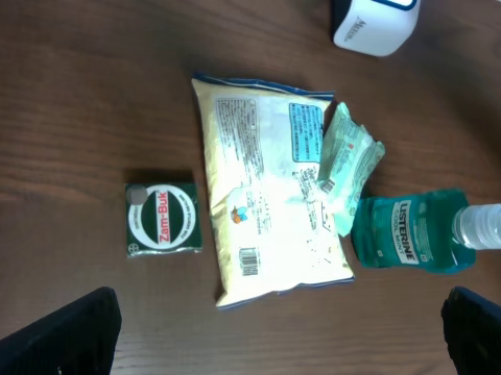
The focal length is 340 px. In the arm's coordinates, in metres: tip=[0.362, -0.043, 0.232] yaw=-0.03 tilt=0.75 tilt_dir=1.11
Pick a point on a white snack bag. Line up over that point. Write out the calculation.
White snack bag: at (273, 227)
Going straight down, the gripper lands at: (183, 273)
Offset right in the picture ≈ 0.072 m
Offset up in the picture ≈ 0.041 m
Picture right, in the arm's axes = (cos(yaw), sin(yaw)) = (cos(-0.03), sin(-0.03)) = (1.000, -0.030)
Picture up, in the arm's axes = (-sin(yaw), cos(yaw)) = (0.030, 1.000)
Move = offset right · picture right + offset up · picture up = 0.072 · (1.000, -0.030) + 0.041 · (0.030, 1.000) = (0.073, 0.039) m
New position = tip + move = (0.362, -0.043) + (0.073, 0.039) = (0.435, -0.004) m
Length of the move = √(0.073² + 0.039²) = 0.083 m
Lined up before the move (within 0.02 m)? 0.083 ≥ 0.02, so no
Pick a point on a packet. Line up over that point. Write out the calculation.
Packet: at (353, 152)
Going straight down, the gripper lands at: (183, 273)
Offset right in the picture ≈ 0.162 m
Offset up in the picture ≈ 0.125 m
Picture right, in the arm's axes = (cos(yaw), sin(yaw)) = (cos(-0.03), sin(-0.03)) = (1.000, -0.030)
Picture up, in the arm's axes = (-sin(yaw), cos(yaw)) = (0.030, 1.000)
Move = offset right · picture right + offset up · picture up = 0.162 · (1.000, -0.030) + 0.125 · (0.030, 1.000) = (0.166, 0.120) m
New position = tip + move = (0.362, -0.043) + (0.166, 0.120) = (0.528, 0.077) m
Length of the move = √(0.166² + 0.120²) = 0.205 m
Lined up before the move (within 0.02 m)? 0.205 ≥ 0.02, so no
